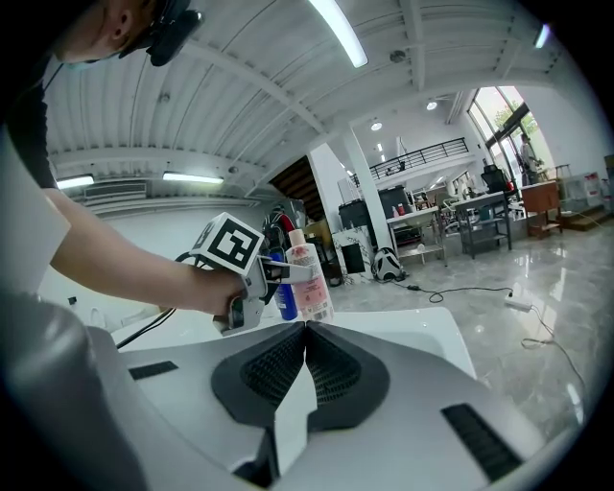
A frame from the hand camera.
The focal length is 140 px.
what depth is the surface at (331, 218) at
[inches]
about 109.8 inches

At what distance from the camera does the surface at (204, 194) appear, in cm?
about 328.1 centimetres

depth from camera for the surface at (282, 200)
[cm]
about 341.0 centimetres

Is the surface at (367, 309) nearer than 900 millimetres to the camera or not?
no

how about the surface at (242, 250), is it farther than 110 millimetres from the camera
yes

